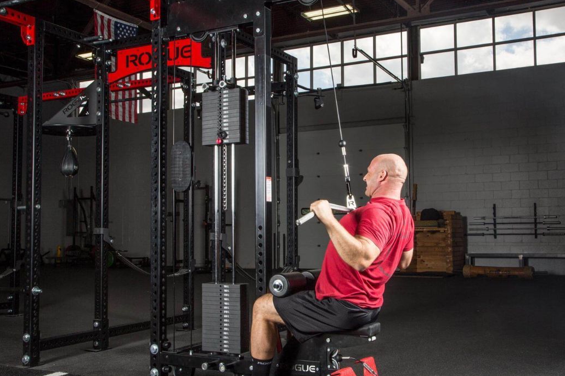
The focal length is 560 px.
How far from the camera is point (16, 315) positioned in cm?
621

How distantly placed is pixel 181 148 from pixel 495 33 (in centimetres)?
986

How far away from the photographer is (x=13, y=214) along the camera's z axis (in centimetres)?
657

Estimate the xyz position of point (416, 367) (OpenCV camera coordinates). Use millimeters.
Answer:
(920, 1233, 3831)

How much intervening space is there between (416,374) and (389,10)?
9.81m

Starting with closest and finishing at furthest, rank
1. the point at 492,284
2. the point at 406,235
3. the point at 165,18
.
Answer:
the point at 406,235 → the point at 165,18 → the point at 492,284

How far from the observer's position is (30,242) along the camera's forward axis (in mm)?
4005

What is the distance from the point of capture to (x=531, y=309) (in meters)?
6.45

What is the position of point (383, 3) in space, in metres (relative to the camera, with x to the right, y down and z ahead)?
(2.11, -3.85, 11.80)

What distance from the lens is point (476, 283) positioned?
9.36 metres

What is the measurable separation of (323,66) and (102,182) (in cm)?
917

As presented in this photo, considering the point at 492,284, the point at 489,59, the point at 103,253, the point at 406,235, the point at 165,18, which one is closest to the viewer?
the point at 406,235

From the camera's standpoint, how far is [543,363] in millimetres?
3935

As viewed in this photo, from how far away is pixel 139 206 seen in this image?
571 inches

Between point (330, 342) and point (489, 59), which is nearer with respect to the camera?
point (330, 342)

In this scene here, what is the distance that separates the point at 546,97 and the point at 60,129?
9297 millimetres

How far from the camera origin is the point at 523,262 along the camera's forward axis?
1076cm

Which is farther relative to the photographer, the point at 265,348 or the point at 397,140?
the point at 397,140

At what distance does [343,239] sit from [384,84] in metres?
10.2

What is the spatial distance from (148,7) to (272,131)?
11.6ft

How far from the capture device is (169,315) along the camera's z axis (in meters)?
5.99

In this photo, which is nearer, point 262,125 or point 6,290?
point 262,125

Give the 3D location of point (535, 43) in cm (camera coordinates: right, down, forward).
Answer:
(495, -284, 1106)
